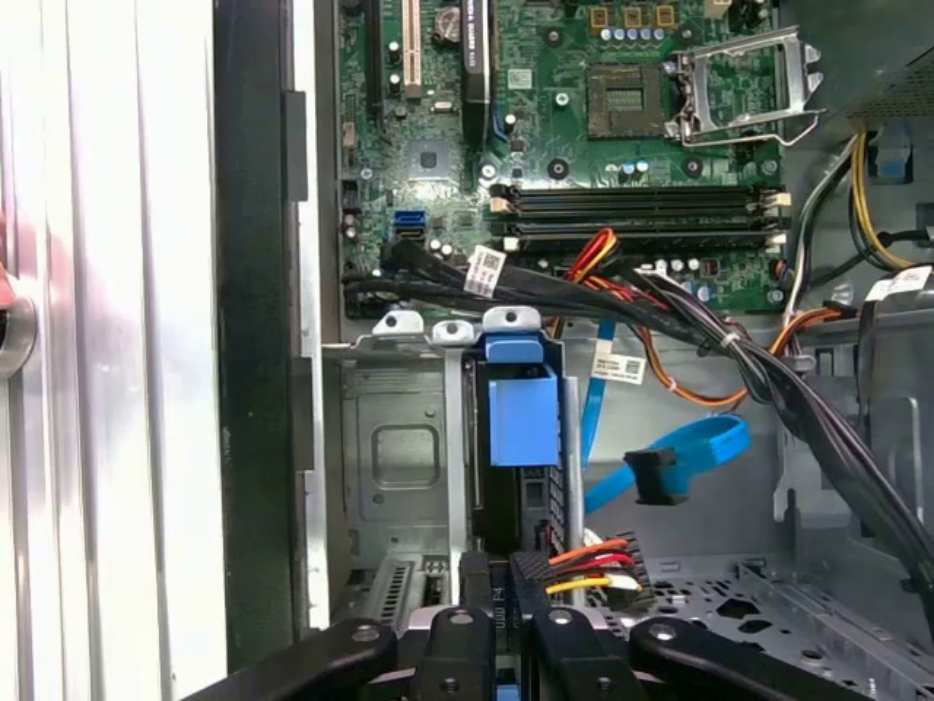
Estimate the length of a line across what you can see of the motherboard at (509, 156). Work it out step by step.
Physical size ~ 24.2 cm
Opposite edges: (340, 156), (780, 156)
Size in pixels = 780 - 340 = 440 px
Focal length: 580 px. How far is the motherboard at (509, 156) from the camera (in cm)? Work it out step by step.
Distance = focal length * physical size / size in pixels = 580 * 24.2 / 440 = 31.9 cm
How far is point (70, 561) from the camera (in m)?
0.33
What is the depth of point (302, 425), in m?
0.16
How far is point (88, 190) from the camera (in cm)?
33.1
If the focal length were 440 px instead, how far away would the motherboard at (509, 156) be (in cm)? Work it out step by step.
Distance = focal length * physical size / size in pixels = 440 * 24.2 / 440 = 24.2 cm
